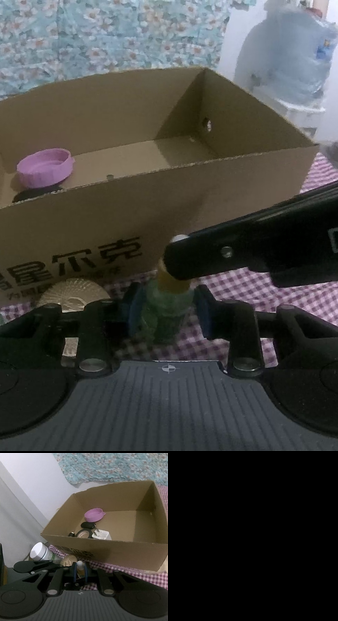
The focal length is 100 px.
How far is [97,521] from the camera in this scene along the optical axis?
1.129 ft

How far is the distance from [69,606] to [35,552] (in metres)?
0.222

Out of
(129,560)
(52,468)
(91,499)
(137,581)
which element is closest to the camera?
(137,581)

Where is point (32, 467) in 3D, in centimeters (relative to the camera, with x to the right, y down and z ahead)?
(-46.6, -65.5, 62.6)

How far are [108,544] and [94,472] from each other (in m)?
0.936

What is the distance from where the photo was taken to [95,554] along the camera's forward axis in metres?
0.207

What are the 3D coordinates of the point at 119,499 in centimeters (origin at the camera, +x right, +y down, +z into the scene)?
(11.7, -12.5, 28.6)

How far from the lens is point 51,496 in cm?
84.3

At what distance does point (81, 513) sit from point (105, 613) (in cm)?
38.3

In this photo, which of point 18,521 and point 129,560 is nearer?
point 129,560

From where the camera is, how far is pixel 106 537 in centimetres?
22.2

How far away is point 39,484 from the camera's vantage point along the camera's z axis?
72.5 centimetres

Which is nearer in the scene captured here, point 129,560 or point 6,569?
point 6,569

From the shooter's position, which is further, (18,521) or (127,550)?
(18,521)

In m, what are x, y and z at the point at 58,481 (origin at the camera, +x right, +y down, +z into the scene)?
(-0.262, -0.597, 0.884)

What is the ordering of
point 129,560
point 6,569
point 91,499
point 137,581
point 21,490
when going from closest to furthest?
point 137,581, point 6,569, point 129,560, point 91,499, point 21,490

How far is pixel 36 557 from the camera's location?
21.9 centimetres

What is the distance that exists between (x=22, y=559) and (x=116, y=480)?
1.359m

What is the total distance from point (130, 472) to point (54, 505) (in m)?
0.784

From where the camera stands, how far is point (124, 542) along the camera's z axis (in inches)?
4.86

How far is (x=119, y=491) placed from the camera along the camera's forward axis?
26.4 centimetres

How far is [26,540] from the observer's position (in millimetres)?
998

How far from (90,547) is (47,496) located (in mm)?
827
